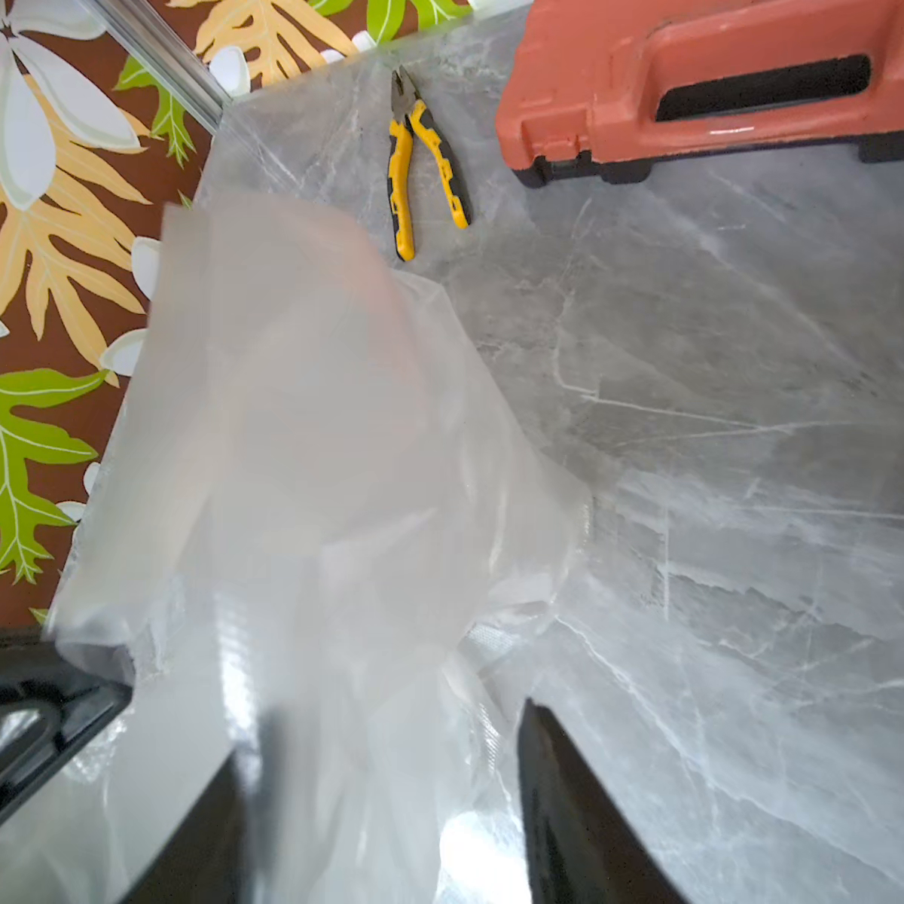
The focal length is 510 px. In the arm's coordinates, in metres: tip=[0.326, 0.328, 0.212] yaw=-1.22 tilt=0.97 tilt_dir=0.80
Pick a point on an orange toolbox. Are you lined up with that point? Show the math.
Orange toolbox: at (640, 83)
Going straight down, the gripper lands at: (605, 697)
Gap right in the picture ~ 0.070 m
Gap up in the picture ~ 0.278 m
Picture right, in the arm's axes = (cos(yaw), sin(yaw)) = (cos(-1.22), sin(-1.22)) = (0.344, -0.939)
Picture up, in the arm's axes = (-sin(yaw), cos(yaw)) = (0.939, 0.344)
Move = gap right * picture right + gap up * picture up = 0.070 * (0.344, -0.939) + 0.278 * (0.939, 0.344) = (0.285, 0.030) m
Target = tip + move = (0.326, 0.328) + (0.285, 0.030) = (0.611, 0.358) m
Length of the move = sqrt(0.285**2 + 0.030**2) = 0.287 m
Lined up (within 0.02 m)? 0.287 >= 0.02, so no
